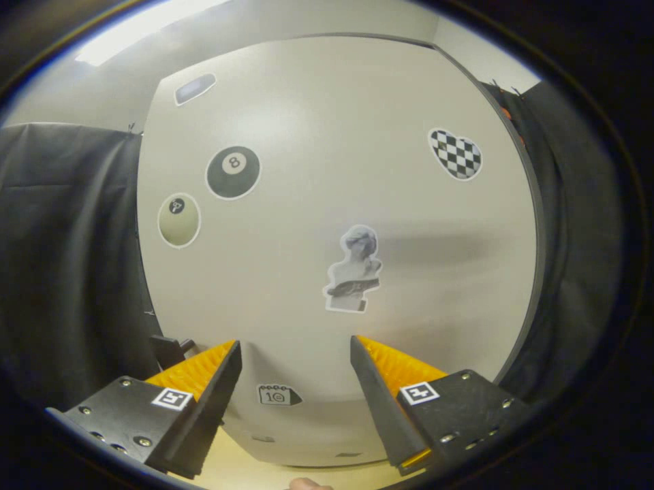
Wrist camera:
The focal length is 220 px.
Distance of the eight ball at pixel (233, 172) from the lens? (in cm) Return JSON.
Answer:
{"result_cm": 14.6}
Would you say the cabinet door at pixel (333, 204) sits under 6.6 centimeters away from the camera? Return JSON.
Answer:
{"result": false}
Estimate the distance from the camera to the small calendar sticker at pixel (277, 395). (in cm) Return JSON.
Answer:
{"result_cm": 15.3}
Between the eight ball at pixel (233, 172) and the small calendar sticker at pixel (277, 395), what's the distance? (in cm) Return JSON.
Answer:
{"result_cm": 21.8}
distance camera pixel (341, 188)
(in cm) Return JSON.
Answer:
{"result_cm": 14.3}
